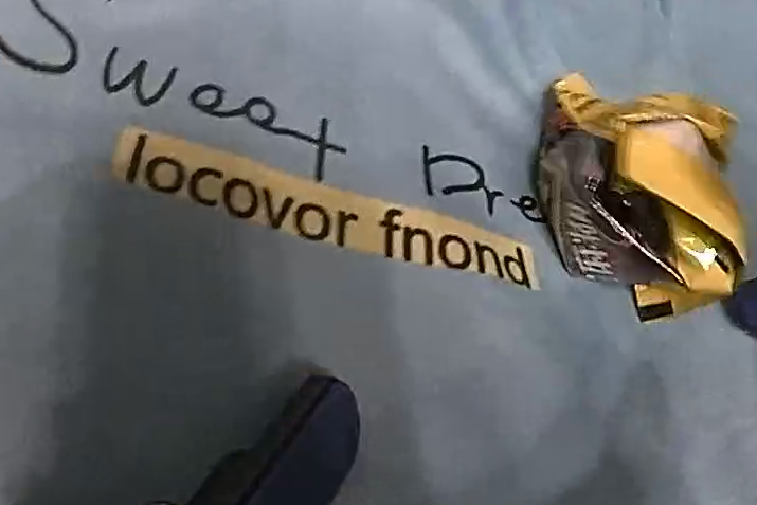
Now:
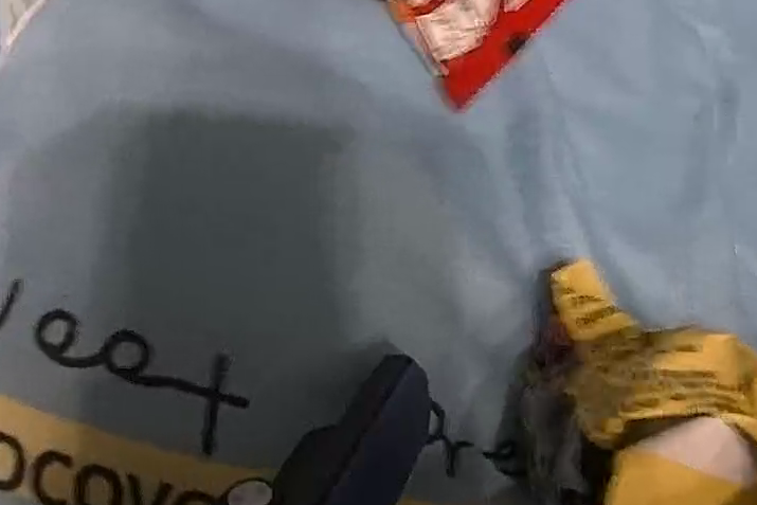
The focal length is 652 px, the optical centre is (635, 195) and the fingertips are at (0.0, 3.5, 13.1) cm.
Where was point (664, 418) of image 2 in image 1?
[652, 119]
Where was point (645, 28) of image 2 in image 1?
out of view
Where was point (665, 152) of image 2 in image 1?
[621, 25]
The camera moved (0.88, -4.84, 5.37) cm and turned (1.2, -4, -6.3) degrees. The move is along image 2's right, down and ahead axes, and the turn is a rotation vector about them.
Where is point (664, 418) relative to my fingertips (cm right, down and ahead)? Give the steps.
In image 1: (652, 119)
Lens distortion: small
Without the rotation = (652, 119) rotated by (-1.2, 4, 6.3) degrees = (705, 137)
Disparity in y = 137 − 418 = -281 px
Pixels from centre = 137 − 195 = -58 px
Depth = (focal length × move down − pixels from centre × move ahead) ÷ disparity = (652 × (-4.84) − (-58) × 5.37) ÷ (-281) = (-3155.68 − (-311.46)) ÷ (-281) = -2844.22 ÷ (-281) = 10.1 cm
Right of the camera ≈ 0.5 cm
Down from the camera ≈ 3.6 cm
Offset = (right, down, depth) − fingertips = (0.5, 3.6, 10.1) − (0.0, 3.5, 13.1) = (0.5, 0.1, -3.0) cm
If I closed now, would that point be between the fingertips? maybe
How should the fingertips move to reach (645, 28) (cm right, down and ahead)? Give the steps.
In image 1: out of view, so can't triangulate
Depth by eye ≈ 22.7 cm
Right of the camera ≈ 0.3 cm
Down from the camera ≈ -6.0 cm
Offset = (right, down, depth) − fingertips = (0.3, -6.0, 22.7) − (0.0, 3.5, 13.1) = (0.3, -9.5, 9.6) cm
If I closed now, would that point be between the fingertips? no
